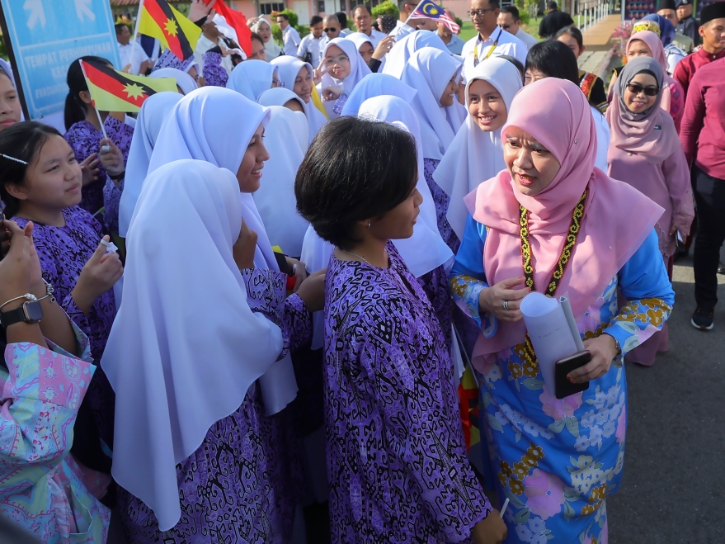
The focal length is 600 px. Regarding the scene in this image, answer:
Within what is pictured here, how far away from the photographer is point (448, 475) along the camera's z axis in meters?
1.54

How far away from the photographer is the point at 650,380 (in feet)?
12.2

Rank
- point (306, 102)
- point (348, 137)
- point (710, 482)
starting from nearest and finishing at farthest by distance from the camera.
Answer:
1. point (348, 137)
2. point (710, 482)
3. point (306, 102)

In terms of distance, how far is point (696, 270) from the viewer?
4.25 meters

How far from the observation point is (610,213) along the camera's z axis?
1.85m

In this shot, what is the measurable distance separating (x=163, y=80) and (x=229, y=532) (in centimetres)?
295

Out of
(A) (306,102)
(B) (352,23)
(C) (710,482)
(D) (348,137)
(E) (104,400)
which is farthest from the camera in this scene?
(B) (352,23)

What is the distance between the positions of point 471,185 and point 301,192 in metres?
1.50

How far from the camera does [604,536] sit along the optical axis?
212cm

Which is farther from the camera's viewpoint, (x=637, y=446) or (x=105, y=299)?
(x=637, y=446)

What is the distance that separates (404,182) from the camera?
157cm

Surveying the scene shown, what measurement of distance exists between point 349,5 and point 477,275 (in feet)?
148

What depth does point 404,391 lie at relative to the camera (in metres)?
1.48

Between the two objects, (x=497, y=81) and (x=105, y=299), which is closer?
(x=105, y=299)

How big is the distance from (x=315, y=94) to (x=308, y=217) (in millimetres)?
4144

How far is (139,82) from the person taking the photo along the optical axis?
11.7 feet

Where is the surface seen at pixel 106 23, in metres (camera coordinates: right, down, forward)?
(-1.99, -1.93, 4.62)

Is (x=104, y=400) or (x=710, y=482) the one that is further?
(x=710, y=482)

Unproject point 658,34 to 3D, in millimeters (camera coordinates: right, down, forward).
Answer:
(2818, -2262, 5741)

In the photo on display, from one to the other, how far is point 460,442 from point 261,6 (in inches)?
1776

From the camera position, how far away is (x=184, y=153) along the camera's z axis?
89.9 inches

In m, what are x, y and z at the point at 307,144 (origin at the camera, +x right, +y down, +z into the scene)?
(-0.35, -0.79, 3.73)

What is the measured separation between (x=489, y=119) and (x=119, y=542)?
8.07ft
